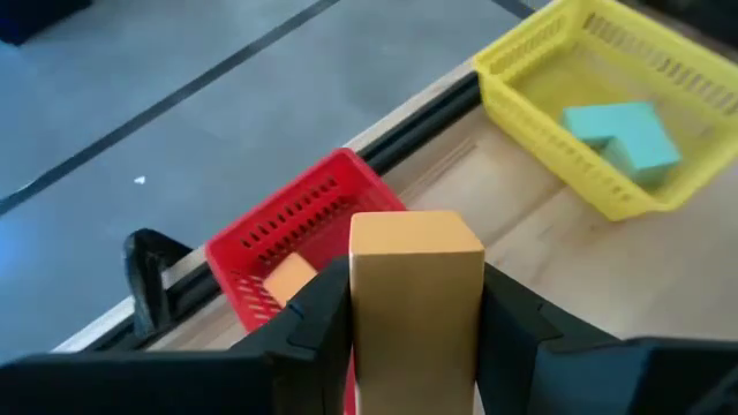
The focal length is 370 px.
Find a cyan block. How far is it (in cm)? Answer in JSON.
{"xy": [620, 128], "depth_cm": 26.2}
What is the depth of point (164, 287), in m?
0.265
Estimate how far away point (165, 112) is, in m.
1.555
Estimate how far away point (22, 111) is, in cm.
169.4
